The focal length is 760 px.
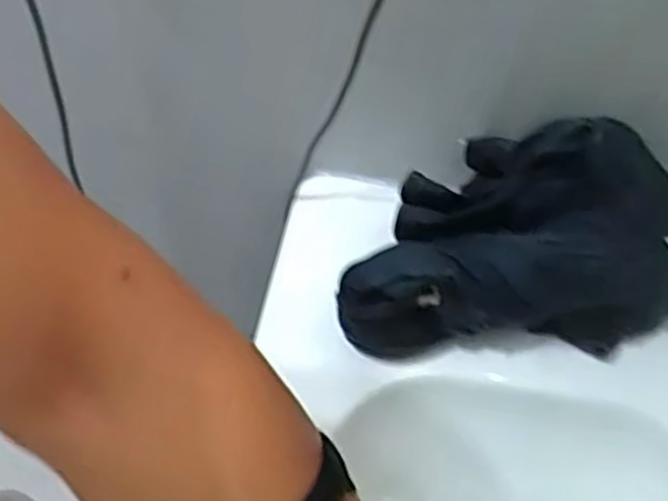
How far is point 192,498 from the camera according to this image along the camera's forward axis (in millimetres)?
294

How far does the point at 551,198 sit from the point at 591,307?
88 millimetres

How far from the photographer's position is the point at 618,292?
574 mm

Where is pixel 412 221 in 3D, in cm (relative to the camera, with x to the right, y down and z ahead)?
(6.2, -2.3, 59.6)

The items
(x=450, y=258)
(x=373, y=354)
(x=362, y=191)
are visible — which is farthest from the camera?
(x=362, y=191)

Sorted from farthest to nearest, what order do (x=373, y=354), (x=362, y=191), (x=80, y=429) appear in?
1. (x=362, y=191)
2. (x=373, y=354)
3. (x=80, y=429)

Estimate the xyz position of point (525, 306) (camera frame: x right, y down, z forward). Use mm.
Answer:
(145, 42, 569)

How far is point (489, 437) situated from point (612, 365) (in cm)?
11.6

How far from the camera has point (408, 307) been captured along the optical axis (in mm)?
563

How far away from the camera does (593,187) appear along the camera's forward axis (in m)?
0.574

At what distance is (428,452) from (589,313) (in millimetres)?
171

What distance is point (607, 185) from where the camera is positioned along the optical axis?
576 mm

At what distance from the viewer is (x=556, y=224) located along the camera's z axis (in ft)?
1.884

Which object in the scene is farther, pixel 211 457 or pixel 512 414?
pixel 512 414

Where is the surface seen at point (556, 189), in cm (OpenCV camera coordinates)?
(16.9, -4.7, 57.3)

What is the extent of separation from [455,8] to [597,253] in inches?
8.66

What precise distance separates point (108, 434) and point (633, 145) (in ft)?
1.486

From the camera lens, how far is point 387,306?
557mm

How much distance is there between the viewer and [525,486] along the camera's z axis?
0.601 m

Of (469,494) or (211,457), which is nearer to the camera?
(211,457)

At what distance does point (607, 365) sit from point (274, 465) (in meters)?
0.391

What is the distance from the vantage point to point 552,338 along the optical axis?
615mm

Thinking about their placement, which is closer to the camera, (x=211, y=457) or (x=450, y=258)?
(x=211, y=457)
